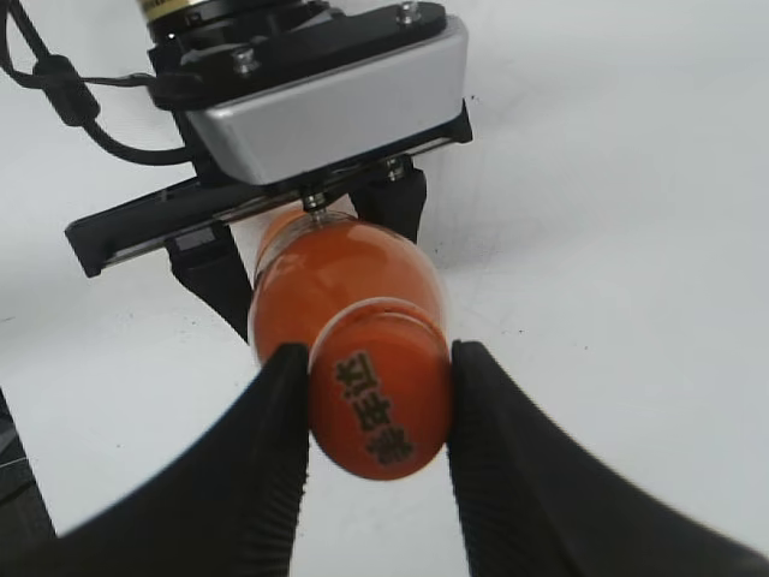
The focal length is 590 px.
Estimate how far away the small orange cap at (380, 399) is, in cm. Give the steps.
Physical span: about 3.4 cm
Edges: (380, 299), (380, 479)
Apparent span = 479 - 299 = 180 px
Depth = focal length * physical span / apparent span = 590 * 3.4 / 180 = 11.1 cm
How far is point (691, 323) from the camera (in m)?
0.396
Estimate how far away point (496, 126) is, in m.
0.357
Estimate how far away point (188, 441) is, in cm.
34.1
